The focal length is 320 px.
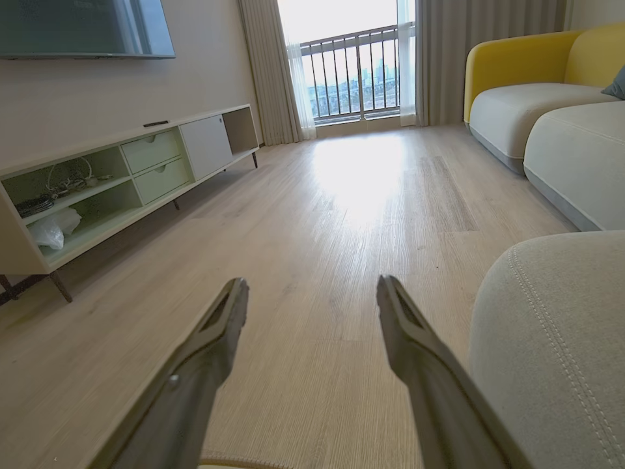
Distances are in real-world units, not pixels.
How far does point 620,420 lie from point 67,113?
196.5cm

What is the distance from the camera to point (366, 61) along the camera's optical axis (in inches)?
128.79

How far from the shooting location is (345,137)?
10.940 feet

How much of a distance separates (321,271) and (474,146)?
5.578ft

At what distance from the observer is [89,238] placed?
1.256 metres

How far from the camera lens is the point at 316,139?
3565 millimetres

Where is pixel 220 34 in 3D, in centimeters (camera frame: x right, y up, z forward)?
(-80.4, 175.2, 280.0)

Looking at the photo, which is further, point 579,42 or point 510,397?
point 579,42

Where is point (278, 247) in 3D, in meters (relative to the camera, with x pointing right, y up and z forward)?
(-0.137, -0.056, 1.310)

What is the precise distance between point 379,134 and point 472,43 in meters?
1.130

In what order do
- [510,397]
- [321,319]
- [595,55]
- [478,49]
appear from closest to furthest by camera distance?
1. [510,397]
2. [321,319]
3. [595,55]
4. [478,49]

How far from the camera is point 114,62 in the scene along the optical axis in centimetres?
172.5

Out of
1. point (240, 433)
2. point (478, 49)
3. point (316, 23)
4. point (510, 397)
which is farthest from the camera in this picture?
point (316, 23)

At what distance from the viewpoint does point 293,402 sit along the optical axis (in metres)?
0.659

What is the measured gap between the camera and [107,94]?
5.499 ft

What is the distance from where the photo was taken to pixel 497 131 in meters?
1.735

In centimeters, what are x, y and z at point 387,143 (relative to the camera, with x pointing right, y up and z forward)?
(63.2, 75.9, 272.2)

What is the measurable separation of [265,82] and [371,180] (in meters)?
2.112

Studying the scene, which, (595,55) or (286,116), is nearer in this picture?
(595,55)

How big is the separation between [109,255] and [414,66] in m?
3.039

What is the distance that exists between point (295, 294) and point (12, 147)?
1.282 m

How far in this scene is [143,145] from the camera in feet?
4.935

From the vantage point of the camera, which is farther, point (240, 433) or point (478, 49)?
point (478, 49)
